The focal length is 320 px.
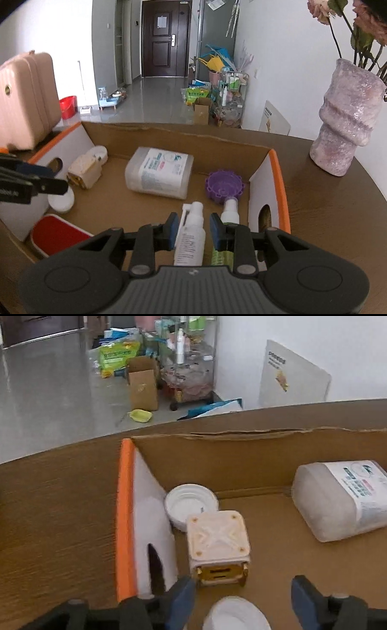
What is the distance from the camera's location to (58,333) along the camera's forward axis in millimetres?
3830

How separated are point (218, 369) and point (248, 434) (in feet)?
5.685

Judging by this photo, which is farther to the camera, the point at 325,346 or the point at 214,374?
the point at 214,374

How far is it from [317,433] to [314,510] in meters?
0.066

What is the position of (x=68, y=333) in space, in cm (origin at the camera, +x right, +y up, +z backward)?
(-175.5, 190.8, -385.2)

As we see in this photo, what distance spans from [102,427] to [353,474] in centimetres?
183.0

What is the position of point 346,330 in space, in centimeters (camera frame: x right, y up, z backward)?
(47.6, 48.2, -88.5)

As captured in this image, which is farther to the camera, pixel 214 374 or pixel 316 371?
pixel 214 374

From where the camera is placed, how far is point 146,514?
0.203 m

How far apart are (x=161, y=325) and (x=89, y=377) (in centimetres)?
90.8

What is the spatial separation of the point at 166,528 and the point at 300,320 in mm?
1143

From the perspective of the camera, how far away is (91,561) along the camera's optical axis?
232 mm

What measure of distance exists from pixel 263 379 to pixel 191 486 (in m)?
1.257

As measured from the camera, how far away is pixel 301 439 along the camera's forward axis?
256mm

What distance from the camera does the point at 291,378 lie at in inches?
47.04

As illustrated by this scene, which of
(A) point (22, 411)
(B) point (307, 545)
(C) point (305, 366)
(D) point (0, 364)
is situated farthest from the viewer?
(D) point (0, 364)

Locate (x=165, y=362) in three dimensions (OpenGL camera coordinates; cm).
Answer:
(-19.7, 71.4, -198.5)

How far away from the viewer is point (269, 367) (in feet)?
4.373

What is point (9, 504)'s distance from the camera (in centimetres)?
28.0

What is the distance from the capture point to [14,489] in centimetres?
29.7

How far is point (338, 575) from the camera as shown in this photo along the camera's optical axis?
217mm

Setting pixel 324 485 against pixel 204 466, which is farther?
pixel 204 466

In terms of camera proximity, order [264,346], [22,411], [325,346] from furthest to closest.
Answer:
[22,411] > [264,346] > [325,346]
